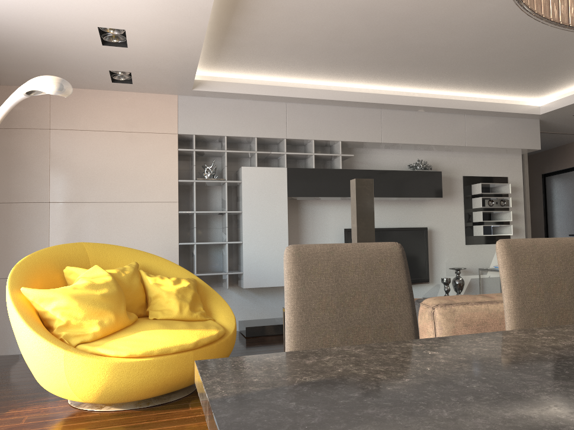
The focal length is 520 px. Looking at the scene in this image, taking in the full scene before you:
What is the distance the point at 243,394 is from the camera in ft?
2.45

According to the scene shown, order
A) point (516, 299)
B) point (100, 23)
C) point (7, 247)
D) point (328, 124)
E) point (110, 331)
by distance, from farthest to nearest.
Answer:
point (328, 124) > point (7, 247) > point (100, 23) > point (110, 331) > point (516, 299)

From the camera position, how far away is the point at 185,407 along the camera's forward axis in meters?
3.18

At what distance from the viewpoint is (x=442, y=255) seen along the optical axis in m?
6.52

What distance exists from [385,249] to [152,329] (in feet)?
7.49

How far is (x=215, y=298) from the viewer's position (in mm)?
4137

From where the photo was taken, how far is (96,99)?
527 cm

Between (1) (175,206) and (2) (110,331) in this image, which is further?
(1) (175,206)

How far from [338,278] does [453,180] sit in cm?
559

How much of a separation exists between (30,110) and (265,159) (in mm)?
2343

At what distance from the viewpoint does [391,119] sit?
6.03 metres

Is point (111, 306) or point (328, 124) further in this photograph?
point (328, 124)

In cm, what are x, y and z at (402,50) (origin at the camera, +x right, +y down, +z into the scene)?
(105, -150, 466)

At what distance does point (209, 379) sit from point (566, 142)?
891 centimetres

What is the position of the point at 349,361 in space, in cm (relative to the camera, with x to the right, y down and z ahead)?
(11, 26, 91)

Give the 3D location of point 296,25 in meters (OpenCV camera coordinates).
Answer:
(0.08, -1.51, 4.14)

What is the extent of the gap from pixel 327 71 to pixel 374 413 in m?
4.93

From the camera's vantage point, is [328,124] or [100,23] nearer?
[100,23]

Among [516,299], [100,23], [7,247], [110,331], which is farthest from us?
[7,247]

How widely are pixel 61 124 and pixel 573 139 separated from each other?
7253 millimetres

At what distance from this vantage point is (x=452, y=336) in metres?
1.09

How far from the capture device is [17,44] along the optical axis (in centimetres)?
412

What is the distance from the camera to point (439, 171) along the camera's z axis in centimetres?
614
